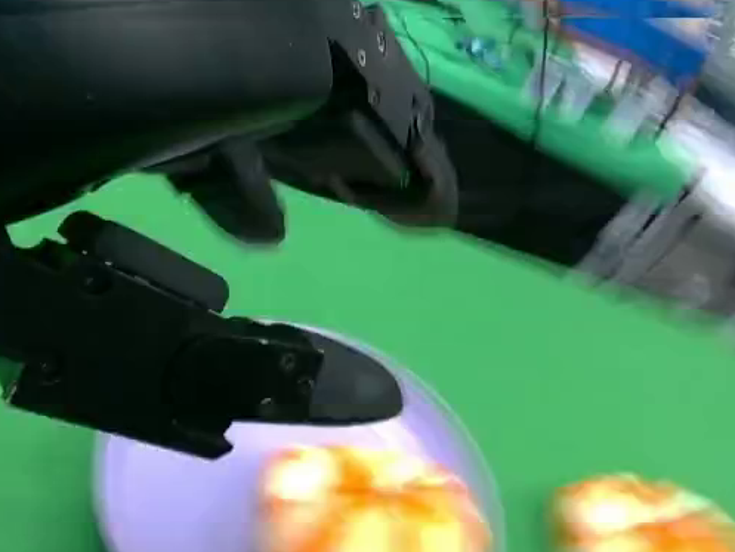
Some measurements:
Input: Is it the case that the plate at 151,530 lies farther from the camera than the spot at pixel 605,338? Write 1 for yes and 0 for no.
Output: 0
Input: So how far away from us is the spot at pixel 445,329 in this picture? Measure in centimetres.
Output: 43.8 cm.
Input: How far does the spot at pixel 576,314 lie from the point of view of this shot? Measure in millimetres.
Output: 512 mm.
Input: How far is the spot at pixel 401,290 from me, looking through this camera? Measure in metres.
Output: 0.462 m.
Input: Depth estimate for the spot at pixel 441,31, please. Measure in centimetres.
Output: 92.8 cm.
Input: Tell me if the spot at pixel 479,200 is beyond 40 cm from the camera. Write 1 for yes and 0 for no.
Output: 1
